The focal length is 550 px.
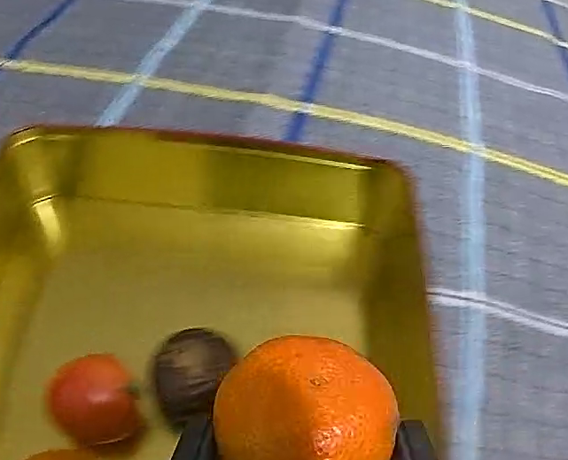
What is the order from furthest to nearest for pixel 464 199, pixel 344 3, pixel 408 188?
pixel 344 3 → pixel 464 199 → pixel 408 188

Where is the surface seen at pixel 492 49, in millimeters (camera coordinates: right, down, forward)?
(167, -151, 405)

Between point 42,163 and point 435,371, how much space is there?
18.5 centimetres

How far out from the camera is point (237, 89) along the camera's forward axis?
0.323 m

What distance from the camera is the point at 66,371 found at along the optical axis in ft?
0.564

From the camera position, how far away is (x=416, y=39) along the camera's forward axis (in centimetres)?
39.4

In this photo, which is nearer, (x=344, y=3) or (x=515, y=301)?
(x=515, y=301)

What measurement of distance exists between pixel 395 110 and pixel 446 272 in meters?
0.123

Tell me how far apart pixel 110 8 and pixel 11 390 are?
301 millimetres

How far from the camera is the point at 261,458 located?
94 mm

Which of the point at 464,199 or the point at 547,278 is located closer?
the point at 547,278

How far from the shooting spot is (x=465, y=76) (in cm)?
37.0

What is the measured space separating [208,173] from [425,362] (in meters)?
0.123

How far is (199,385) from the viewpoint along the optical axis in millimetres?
180

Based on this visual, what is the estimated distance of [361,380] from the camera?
102 millimetres

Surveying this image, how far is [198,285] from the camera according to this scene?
0.231 meters

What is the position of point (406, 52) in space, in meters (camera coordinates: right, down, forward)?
(0.088, -0.132, 0.379)

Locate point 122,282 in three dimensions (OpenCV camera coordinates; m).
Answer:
(-0.070, 0.022, 0.228)

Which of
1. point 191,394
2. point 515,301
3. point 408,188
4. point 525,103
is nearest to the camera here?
point 191,394

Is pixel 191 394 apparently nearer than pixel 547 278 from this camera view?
Yes

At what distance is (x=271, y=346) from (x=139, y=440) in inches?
4.18

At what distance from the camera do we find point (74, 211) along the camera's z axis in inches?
9.66

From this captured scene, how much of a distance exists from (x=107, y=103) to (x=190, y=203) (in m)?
0.102
